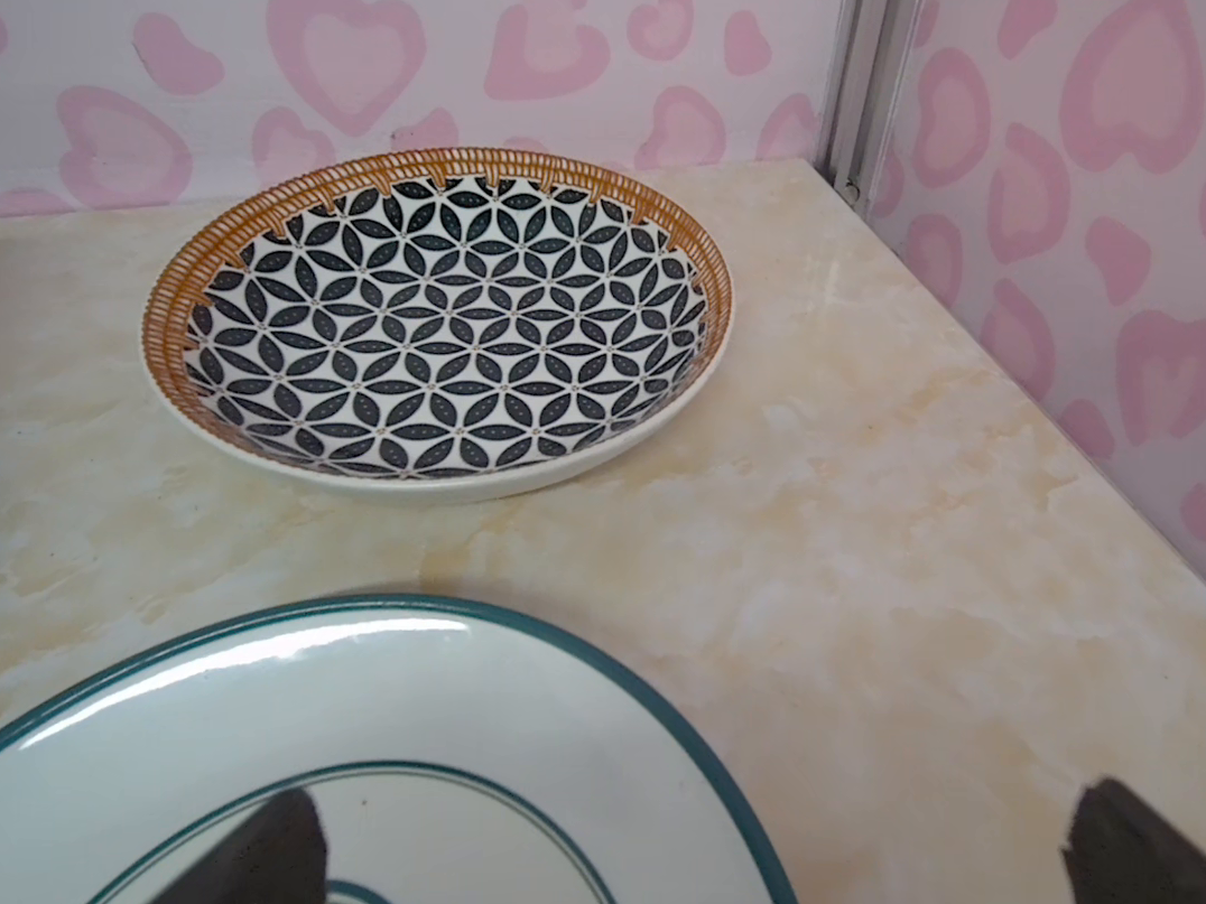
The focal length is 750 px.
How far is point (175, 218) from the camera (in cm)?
35.8
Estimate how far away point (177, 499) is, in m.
0.24
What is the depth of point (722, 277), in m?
0.29
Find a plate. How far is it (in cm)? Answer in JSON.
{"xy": [433, 325], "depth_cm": 30.3}
